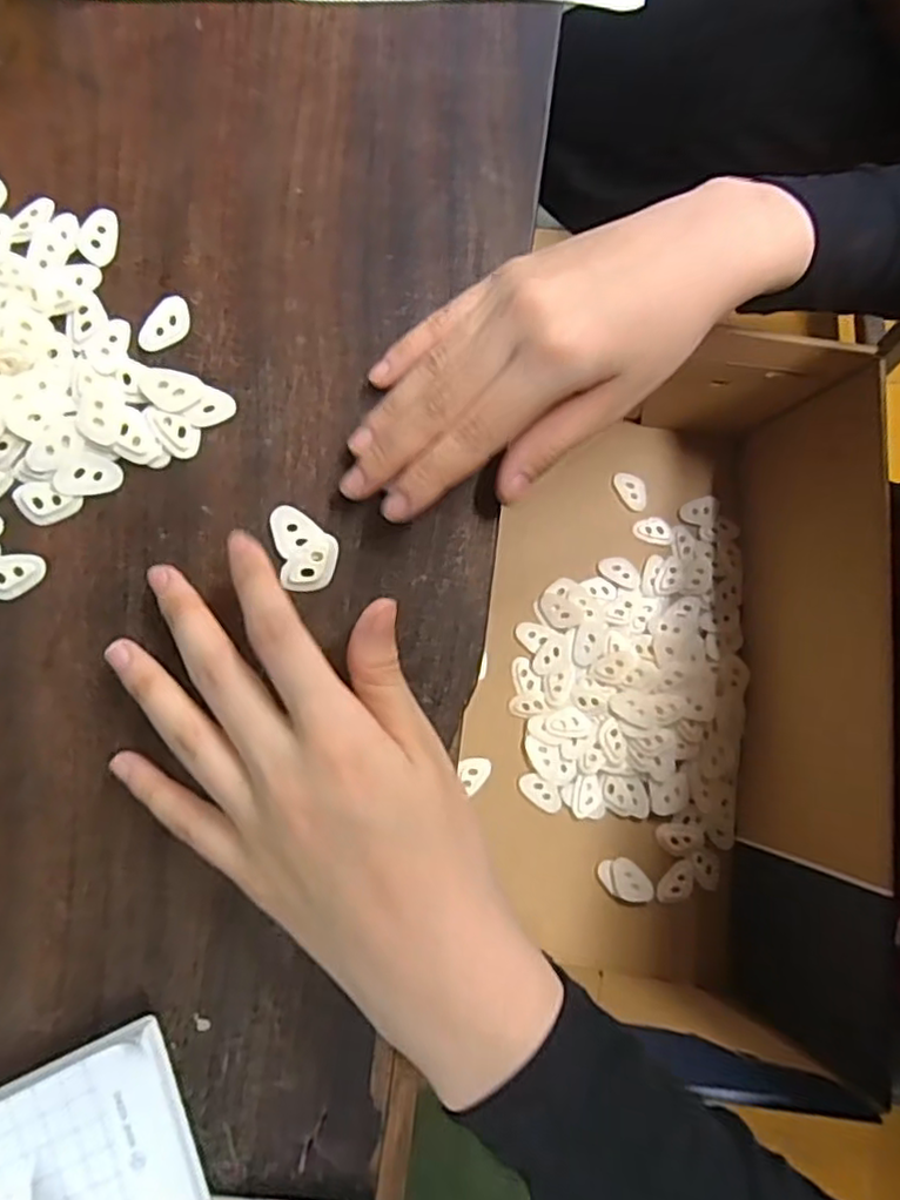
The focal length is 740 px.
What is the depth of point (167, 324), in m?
0.31
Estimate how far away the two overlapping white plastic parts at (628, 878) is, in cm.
40.7
